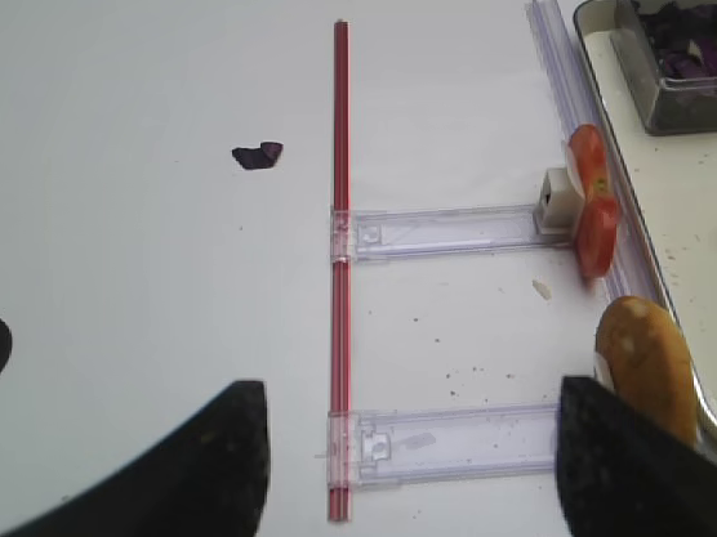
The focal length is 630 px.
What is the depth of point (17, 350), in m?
0.343
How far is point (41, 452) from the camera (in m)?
0.315
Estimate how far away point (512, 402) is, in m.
0.326
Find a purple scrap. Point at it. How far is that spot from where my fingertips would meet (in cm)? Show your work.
Where the fingertips would meet: pixel (414, 422), depth ≈ 12.1 cm
Purple scrap: pixel (259, 155), depth ≈ 41.2 cm
Forward = object depth − fingertip depth = 41.2 − 12.1 = 29.1 cm
Right of the fingertips ≈ -9.8 cm
Down from the fingertips ≈ -10.8 cm
Distance = √(forward² + right² + down²) = √(29.1² + (-9.8)² + (-10.8)²) = 32.5 cm
